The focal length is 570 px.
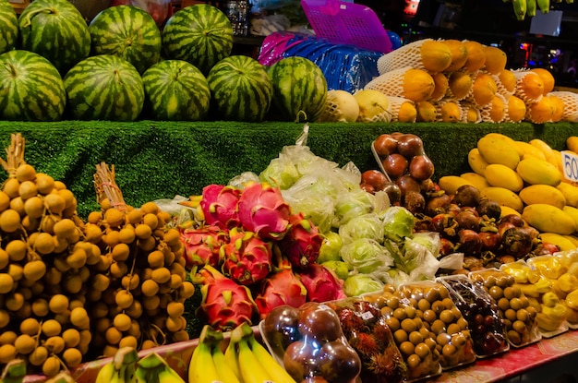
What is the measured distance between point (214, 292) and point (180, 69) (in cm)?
108

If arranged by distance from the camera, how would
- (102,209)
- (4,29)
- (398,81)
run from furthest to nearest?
(398,81), (4,29), (102,209)

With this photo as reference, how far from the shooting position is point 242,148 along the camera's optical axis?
2377mm

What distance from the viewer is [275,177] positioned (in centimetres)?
226

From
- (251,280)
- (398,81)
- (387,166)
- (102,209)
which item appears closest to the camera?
(102,209)

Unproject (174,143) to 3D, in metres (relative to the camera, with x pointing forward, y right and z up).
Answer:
(2.17, -0.44, 0.18)

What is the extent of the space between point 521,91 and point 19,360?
3.83 meters

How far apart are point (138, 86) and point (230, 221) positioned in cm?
72

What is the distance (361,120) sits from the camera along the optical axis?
3.14 meters

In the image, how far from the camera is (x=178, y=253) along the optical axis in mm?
1336

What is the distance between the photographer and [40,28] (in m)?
2.06

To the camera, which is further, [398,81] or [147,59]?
[398,81]

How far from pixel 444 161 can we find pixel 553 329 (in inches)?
55.4

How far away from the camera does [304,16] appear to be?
15.6 ft

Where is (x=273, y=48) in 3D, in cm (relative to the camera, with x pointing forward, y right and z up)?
(412, -11, 104)

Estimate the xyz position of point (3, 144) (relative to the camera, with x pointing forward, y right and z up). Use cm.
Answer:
(179, -90, 15)

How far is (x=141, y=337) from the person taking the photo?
4.35 ft

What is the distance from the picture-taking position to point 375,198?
2.34 meters

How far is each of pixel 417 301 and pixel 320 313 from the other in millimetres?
457

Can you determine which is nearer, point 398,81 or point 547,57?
point 398,81

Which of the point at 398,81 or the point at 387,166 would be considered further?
the point at 398,81

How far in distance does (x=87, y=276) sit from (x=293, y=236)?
653 millimetres

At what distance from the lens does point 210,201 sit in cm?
185
